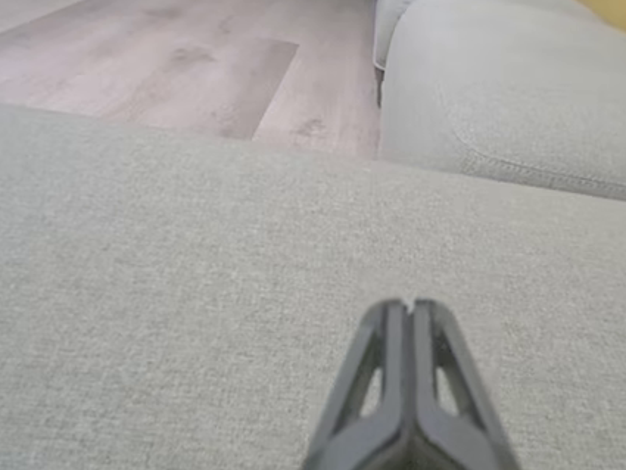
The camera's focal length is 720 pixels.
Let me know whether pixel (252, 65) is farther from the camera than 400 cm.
no
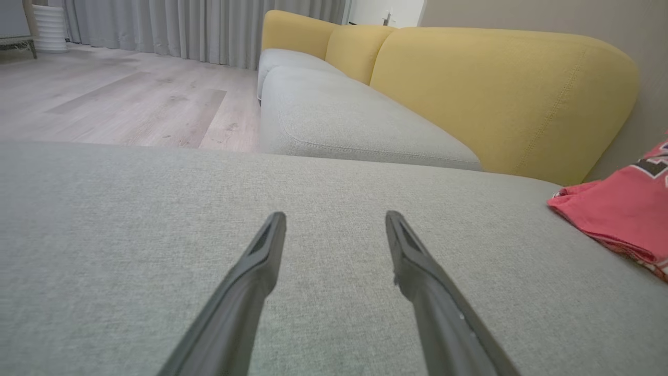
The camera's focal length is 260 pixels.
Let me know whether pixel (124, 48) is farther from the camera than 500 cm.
no
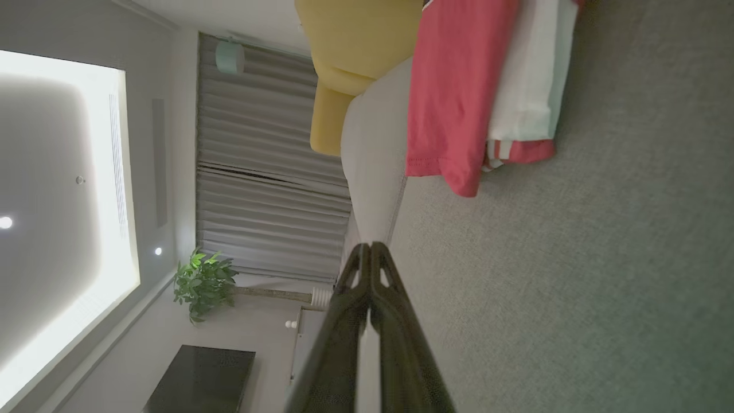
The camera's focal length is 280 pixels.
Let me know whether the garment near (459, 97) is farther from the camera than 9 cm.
yes
